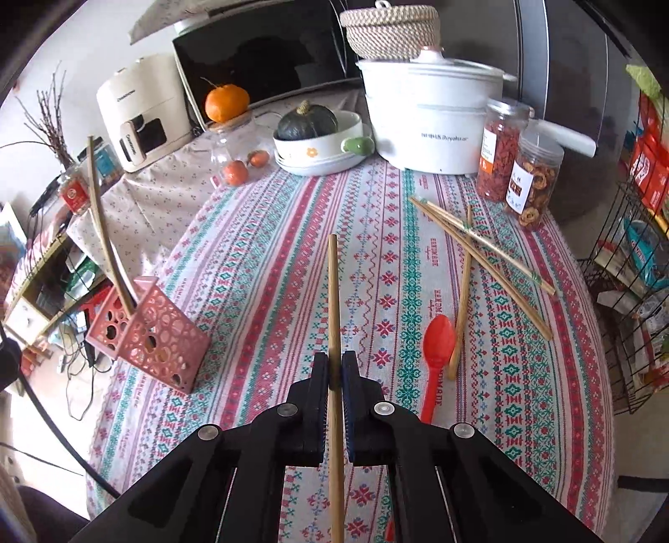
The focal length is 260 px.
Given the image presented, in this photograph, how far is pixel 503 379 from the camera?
17.3 cm

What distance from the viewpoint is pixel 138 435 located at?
18.8cm

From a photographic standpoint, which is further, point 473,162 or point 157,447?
point 473,162

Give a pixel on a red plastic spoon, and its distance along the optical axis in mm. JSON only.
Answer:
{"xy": [437, 355], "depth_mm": 194}

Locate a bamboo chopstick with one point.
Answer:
(333, 292)

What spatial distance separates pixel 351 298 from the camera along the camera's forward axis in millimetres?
250

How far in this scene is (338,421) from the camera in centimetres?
11.3

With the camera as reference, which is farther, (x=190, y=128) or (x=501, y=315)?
(x=190, y=128)

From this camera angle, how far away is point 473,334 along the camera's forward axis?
0.668 ft

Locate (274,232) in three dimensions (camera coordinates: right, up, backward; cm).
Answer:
(-8.2, 8.1, -32.8)

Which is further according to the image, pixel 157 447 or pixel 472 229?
pixel 472 229

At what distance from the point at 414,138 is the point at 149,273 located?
70.2cm

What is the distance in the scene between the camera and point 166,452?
17.7 cm

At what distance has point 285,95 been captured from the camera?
44.0 centimetres

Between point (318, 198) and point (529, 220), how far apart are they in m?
0.294

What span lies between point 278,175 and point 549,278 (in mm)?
448

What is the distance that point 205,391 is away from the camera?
0.215 metres

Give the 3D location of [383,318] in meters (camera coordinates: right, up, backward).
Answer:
(0.042, -0.022, -0.231)

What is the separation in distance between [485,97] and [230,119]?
0.404 metres
